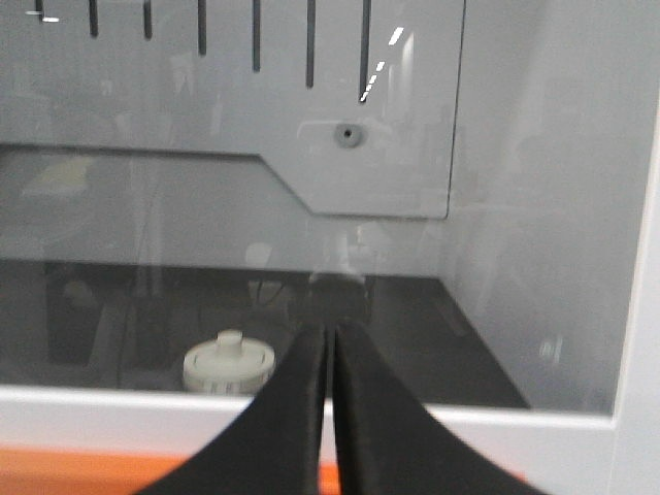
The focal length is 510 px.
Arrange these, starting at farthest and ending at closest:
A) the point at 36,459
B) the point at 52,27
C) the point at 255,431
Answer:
the point at 52,27 > the point at 36,459 > the point at 255,431

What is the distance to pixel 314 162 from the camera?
0.971 meters

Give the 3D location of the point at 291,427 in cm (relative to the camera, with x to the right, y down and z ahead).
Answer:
(-0.6, 2.8, 7.3)

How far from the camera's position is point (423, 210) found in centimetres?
99.9

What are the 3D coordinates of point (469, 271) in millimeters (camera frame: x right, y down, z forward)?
(217, 62, 795)

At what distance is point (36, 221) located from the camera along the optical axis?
101.8 centimetres

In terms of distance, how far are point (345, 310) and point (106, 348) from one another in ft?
1.124

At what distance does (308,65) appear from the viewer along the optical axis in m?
0.935

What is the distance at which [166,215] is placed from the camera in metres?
1.013

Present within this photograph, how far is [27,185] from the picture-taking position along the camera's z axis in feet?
3.276

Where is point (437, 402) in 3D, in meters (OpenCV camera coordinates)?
(0.108, 0.172, 0.516)

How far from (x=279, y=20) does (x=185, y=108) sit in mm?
237

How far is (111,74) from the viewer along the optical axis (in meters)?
0.935

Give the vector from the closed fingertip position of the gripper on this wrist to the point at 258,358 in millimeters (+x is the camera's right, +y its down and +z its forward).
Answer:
(-64, 82, 330)

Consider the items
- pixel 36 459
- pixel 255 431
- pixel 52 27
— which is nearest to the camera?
pixel 255 431

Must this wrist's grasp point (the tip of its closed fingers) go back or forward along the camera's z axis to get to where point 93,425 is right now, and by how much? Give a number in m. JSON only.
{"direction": "forward", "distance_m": 0.194}

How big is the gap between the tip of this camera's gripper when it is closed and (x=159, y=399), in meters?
0.231

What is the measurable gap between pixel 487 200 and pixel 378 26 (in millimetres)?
418

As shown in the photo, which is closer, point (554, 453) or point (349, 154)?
point (554, 453)

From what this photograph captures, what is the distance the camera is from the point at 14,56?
927 mm

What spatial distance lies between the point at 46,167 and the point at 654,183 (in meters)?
1.020

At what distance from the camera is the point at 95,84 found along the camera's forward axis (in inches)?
36.92

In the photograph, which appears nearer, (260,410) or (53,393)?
(260,410)

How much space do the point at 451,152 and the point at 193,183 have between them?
0.498 metres

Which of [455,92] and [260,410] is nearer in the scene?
[260,410]

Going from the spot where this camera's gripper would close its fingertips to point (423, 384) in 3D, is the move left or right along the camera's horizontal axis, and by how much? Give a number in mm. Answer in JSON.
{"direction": "right", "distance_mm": 104}

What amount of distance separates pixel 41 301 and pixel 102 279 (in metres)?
0.118
